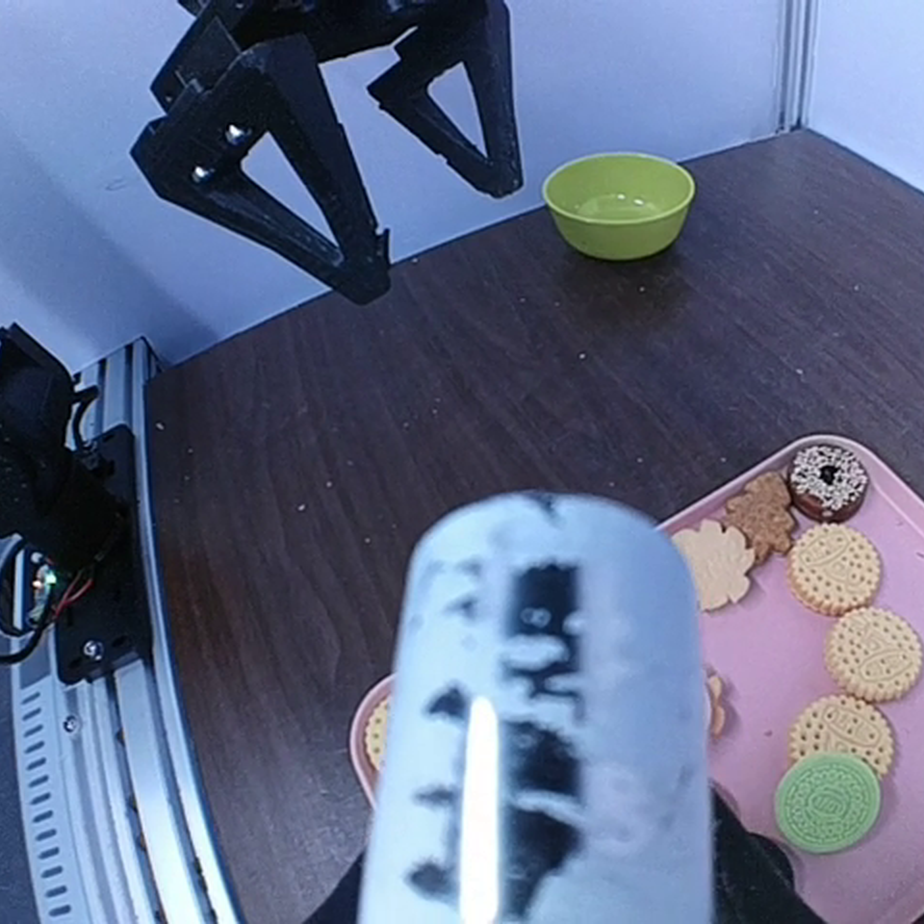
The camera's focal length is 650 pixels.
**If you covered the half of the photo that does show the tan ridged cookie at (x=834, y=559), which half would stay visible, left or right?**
left

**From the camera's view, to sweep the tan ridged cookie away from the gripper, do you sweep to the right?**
yes

